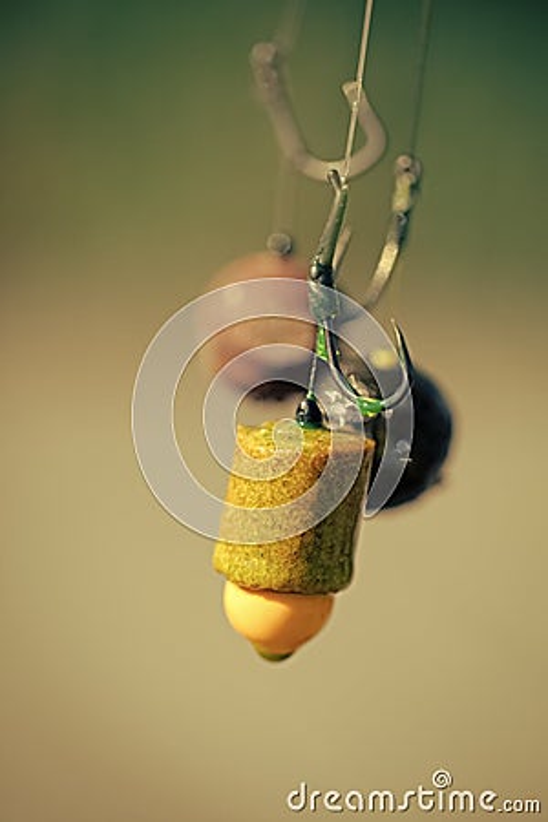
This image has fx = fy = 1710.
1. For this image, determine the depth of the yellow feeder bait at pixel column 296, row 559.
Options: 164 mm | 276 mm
164 mm
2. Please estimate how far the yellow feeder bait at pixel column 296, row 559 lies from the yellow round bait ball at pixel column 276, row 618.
6 mm
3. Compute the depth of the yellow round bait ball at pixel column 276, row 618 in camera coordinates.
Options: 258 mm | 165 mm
165 mm
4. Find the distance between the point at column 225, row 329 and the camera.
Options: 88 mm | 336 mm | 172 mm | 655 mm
172 mm
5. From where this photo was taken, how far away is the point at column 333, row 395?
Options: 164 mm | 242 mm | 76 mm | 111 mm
164 mm
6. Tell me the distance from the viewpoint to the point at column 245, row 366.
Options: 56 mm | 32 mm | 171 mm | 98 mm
171 mm
